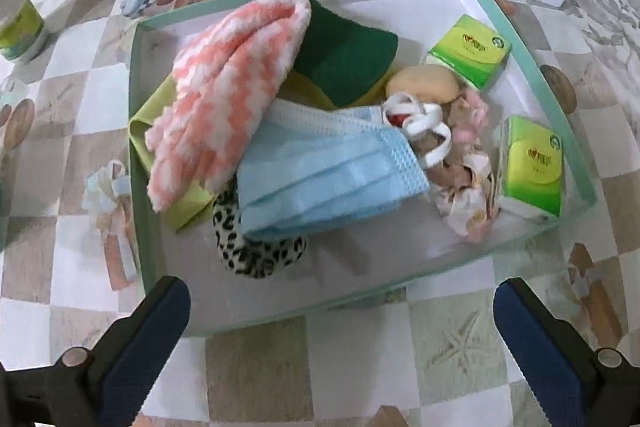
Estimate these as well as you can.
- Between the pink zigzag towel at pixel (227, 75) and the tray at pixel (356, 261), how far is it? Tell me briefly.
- 0.127 metres or so.
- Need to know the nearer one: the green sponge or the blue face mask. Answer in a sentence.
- The nearer one is the blue face mask.
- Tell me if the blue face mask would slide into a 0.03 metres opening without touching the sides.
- No
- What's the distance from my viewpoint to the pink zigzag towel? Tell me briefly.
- Estimated at 0.178 metres.
